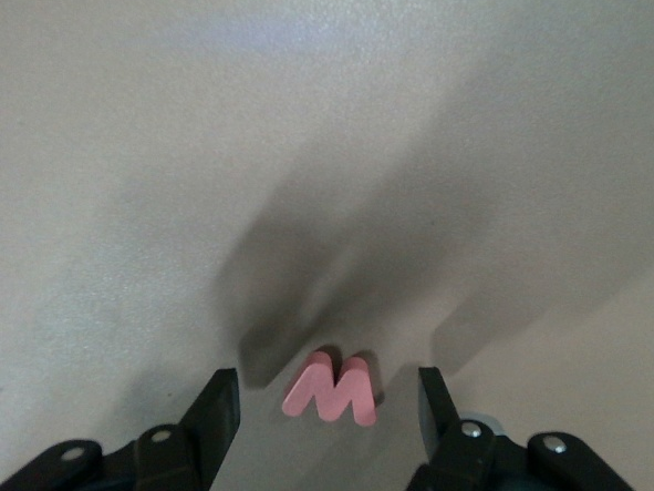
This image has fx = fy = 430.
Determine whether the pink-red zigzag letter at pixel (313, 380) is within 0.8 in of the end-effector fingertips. Yes.
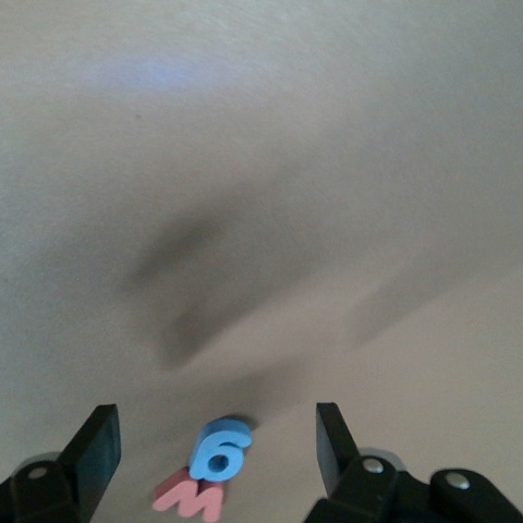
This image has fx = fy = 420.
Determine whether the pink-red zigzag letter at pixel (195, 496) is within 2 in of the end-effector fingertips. No.
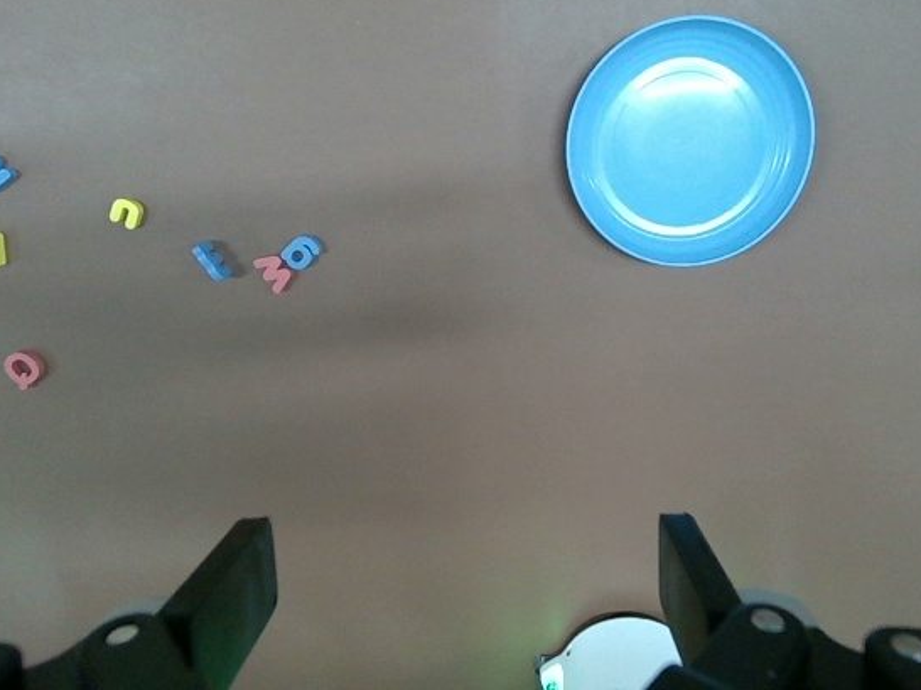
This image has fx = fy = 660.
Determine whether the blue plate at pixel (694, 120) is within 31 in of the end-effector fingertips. Yes.
